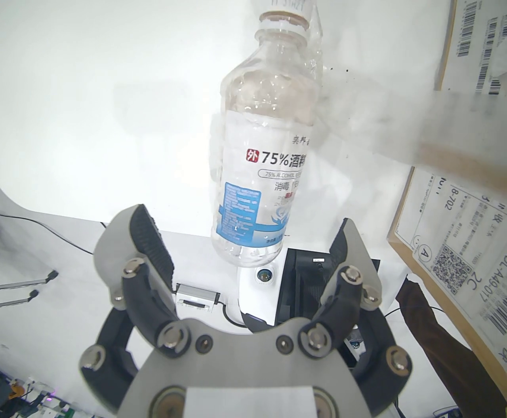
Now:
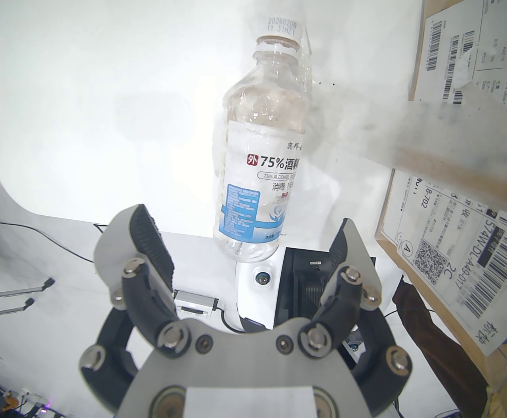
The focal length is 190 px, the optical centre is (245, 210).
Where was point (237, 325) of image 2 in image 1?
[238, 320]
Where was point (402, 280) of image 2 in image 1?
[406, 278]
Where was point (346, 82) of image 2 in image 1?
[361, 68]
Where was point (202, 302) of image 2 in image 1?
[204, 296]
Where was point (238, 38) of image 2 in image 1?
[239, 16]
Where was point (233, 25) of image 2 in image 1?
[233, 2]
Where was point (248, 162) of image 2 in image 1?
[248, 158]
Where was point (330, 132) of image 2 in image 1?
[341, 125]
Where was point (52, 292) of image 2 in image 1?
[56, 284]
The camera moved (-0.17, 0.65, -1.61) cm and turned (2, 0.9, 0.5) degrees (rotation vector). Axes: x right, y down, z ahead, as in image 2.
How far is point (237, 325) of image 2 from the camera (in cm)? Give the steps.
In image 1: (238, 320)
Lens distortion: small
Without the rotation = (238, 320) rotated by (-2, -0.9, -0.5) degrees = (236, 329)
Disparity in y = 329 − 325 = 4 px, too small to triangulate
Depth by eye ≈ 123.8 cm
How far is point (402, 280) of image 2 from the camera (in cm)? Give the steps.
In image 1: (406, 278)
Lens distortion: too large to triangulate
Depth by eye ≈ 91.6 cm
